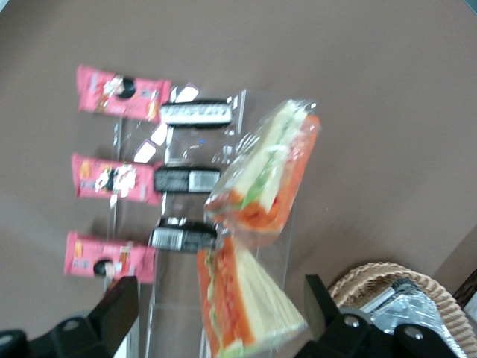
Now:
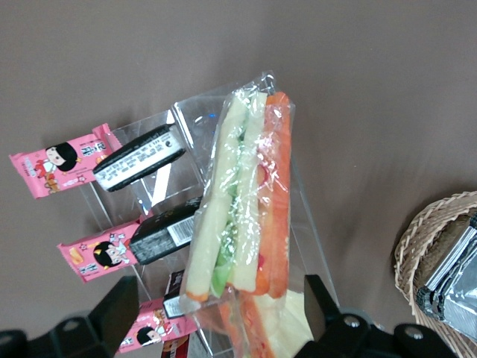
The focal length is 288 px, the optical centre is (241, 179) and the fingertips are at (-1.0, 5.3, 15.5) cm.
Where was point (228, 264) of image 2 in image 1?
[259, 188]
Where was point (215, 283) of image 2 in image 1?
[248, 194]
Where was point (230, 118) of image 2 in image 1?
[282, 114]
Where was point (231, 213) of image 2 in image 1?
[268, 163]
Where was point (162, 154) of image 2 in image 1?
[215, 119]
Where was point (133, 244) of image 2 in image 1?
[157, 174]
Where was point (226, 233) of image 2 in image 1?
[263, 173]
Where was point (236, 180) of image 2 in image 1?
[276, 148]
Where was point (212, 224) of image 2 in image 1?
[257, 163]
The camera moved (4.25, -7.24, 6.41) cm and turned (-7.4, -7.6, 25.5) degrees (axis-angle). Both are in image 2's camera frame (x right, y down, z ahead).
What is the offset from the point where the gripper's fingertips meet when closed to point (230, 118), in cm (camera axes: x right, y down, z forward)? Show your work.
Match in image 1: (282, 114)
Lens distortion: small
Without the rotation = (282, 114) rotated by (7.4, 7.6, -25.5) degrees = (280, 52)
Shift in y = 52 - 118 = -66 px
Pixels from centre = 52 - 179 = -127 px
Depth = (focal length * move down - pixels from centre * move ahead) / shift = (288 * (-7.24) - (-127) * 6.41) / (-66) = (-2085.12 - (-814.07)) / (-66) = -1271.05 / (-66) = 19.3 cm
Right of the camera = (x - centre x) * depth / focal length = (230 - 241) * 19.3 / 288 = -0.7 cm
Down from the camera = (y - centre y) * depth / focal length = (118 - 179) * 19.3 / 288 = -4.1 cm
Offset = (right, down, depth) - fingertips = (-0.7, -4.1, 19.3) - (-1.0, 5.3, 15.5) = (0.3, -9.4, 3.8) cm
If I closed now, would that point be between the fingertips? no
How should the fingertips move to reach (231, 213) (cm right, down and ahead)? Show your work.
Match in image 1: (268, 163)
Lens distortion: small
Without the rotation = (268, 163) rotated by (7.4, 7.6, -25.5) degrees = (289, 107)
Shift in y = 107 - 213 = -106 px
Pixels from centre = 107 - 179 = -72 px
Depth = (focal length * move down - pixels from centre * move ahead) / shift = (288 * (-7.24) - (-72) * 6.41) / (-106) = (-2085.12 - (-461.52)) / (-106) = -1623.6 / (-106) = 15.3 cm
Right of the camera = (x - centre x) * depth / focal length = (231 - 241) * 15.3 / 288 = -0.5 cm
Down from the camera = (y - centre y) * depth / focal length = (213 - 179) * 15.3 / 288 = 1.8 cm
Offset = (right, down, depth) - fingertips = (-0.5, 1.8, 15.3) - (-1.0, 5.3, 15.5) = (0.5, -3.5, -0.2) cm
If I closed now, would that point be between the fingertips? no
